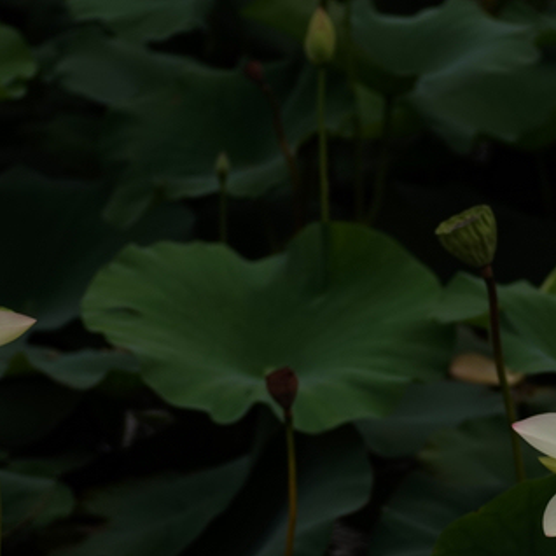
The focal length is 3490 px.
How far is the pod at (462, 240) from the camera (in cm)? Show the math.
Edges: (476, 205), (476, 268)
True span ≈ 6.7 cm
Span in the image = 268 - 205 = 63 px
Distance from the camera = focal length * true span / span in the image = 3490 * 6.7 / 63 = 371.2 cm
